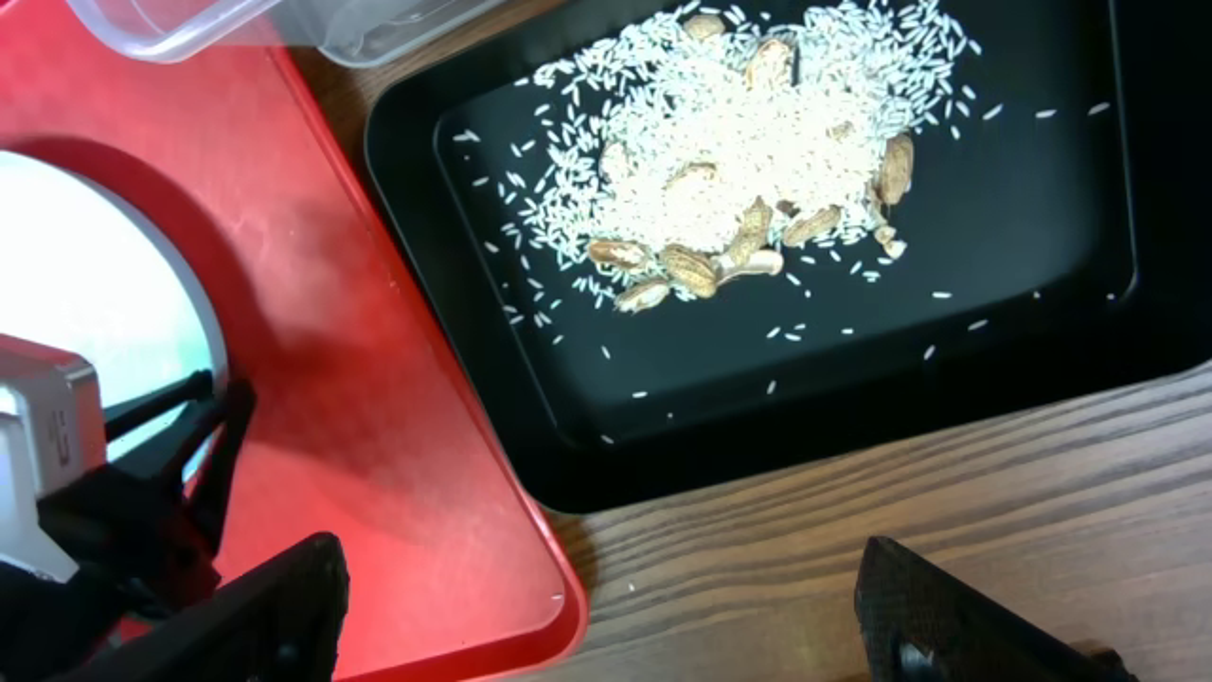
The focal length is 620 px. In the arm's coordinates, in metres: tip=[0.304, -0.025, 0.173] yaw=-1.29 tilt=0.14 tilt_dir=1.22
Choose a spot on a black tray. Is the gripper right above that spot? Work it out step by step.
Black tray: at (1063, 239)
Spot straight below the gripper: (649, 280)
Gap right in the image ~ 0.160 m
Gap up in the image ~ 0.023 m
Image right, in the arm's axes = (cos(yaw), sin(yaw)) = (cos(-1.29), sin(-1.29)) = (0.277, -0.961)
Image up, in the arm's axes = (-sin(yaw), cos(yaw)) = (0.961, 0.277)
Move = gap right * image right + gap up * image up = 0.160 * (0.277, -0.961) + 0.023 * (0.961, 0.277) = (0.066, -0.147) m
Goal = tip + move = (0.304, -0.025) + (0.066, -0.147) = (0.370, -0.172) m
Length of the move = sqrt(0.066**2 + (-0.147)**2) = 0.161 m
Lined up (within 0.02 m)? 0.161 >= 0.02, so no
